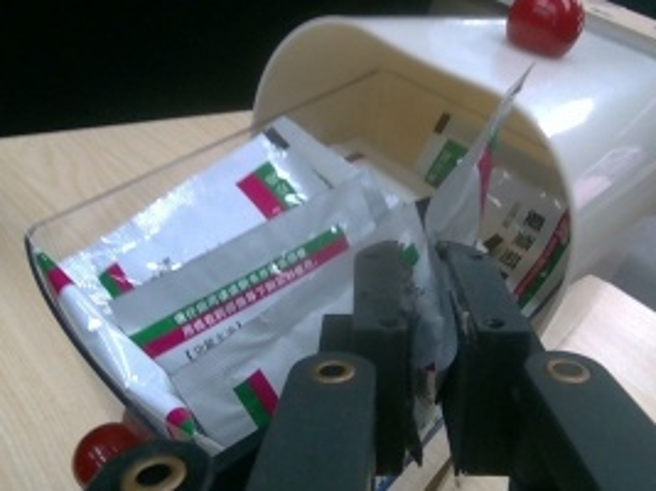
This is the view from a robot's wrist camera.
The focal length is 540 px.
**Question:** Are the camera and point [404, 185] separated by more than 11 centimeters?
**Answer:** yes

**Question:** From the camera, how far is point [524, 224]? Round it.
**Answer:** 20 centimeters

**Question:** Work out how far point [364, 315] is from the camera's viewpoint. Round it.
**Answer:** 8 centimeters

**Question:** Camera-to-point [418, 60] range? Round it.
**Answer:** 15 centimeters

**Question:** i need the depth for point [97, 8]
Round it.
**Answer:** 83 centimeters

